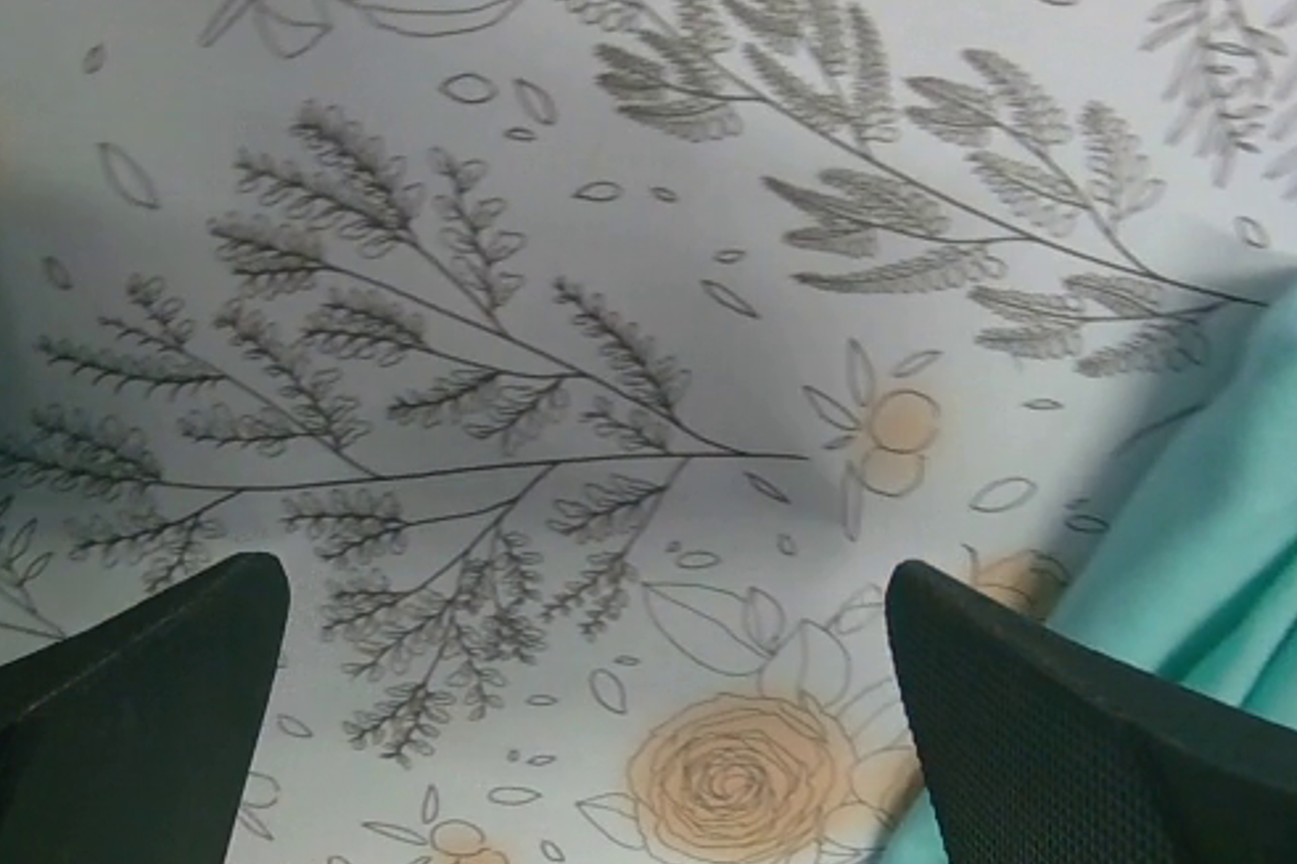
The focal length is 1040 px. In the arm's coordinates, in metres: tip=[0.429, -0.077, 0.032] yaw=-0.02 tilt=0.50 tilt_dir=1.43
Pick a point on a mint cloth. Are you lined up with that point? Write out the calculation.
Mint cloth: pixel (1269, 574)
Spot straight below the gripper: (572, 541)
Offset right in the image ≈ 0.105 m
Offset up in the image ≈ -0.001 m
Image right, in the arm's axes = (cos(yaw), sin(yaw)) = (cos(-0.02), sin(-0.02)) = (1.000, -0.020)
Image up, in the arm's axes = (-sin(yaw), cos(yaw)) = (0.020, 1.000)
Move = offset right * image right + offset up * image up = 0.105 * (1.000, -0.020) + (-0.001) * (0.020, 1.000) = (0.105, -0.003) m
Goal = tip + move = (0.429, -0.077) + (0.105, -0.003) = (0.534, -0.080) m
Distance to move = sqrt(0.105^2 + (-0.003)^2) = 0.105 m
Lined up (within 0.02 m)? 0.105 >= 0.02, so no
